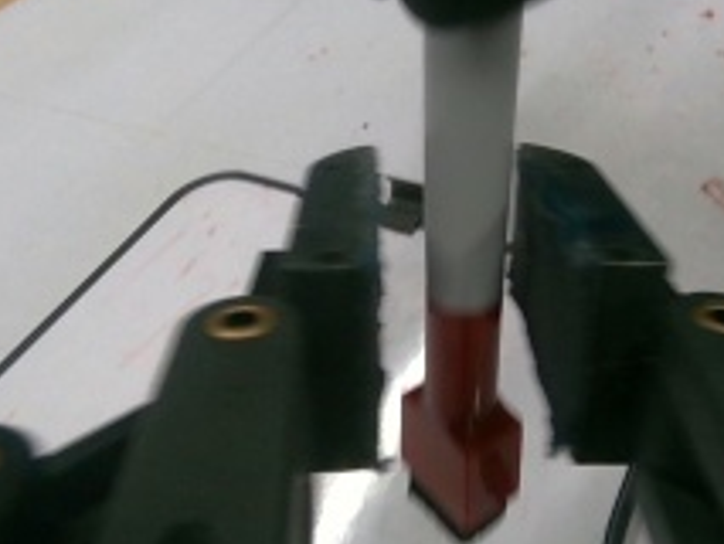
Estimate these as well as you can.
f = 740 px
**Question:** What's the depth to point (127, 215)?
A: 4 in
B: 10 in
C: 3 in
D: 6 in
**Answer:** B

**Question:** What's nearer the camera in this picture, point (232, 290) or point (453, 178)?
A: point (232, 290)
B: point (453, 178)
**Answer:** B

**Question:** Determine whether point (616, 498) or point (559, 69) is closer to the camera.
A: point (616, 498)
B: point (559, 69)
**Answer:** A

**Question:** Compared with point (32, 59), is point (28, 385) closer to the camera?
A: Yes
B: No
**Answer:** A

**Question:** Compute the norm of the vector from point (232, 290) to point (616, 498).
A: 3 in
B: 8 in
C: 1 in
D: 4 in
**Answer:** D

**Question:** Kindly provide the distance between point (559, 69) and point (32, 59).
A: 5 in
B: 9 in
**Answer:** B

